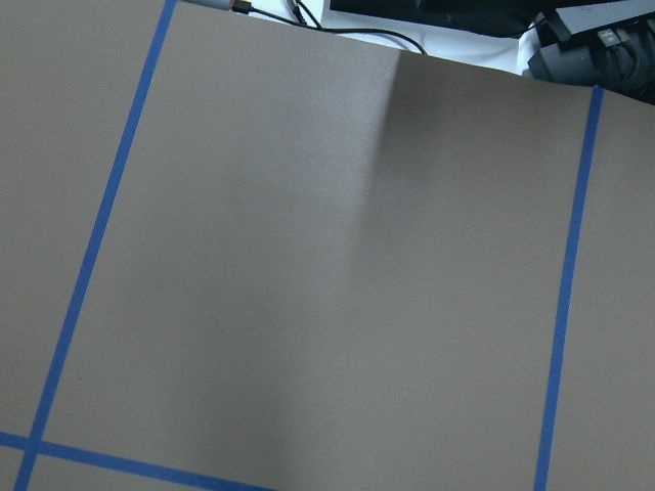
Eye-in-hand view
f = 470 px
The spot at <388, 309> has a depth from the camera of 40 centimeters.
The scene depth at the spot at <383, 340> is 39 centimeters.
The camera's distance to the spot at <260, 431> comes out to 38 centimeters.
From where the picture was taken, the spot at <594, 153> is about 42 centimeters away.
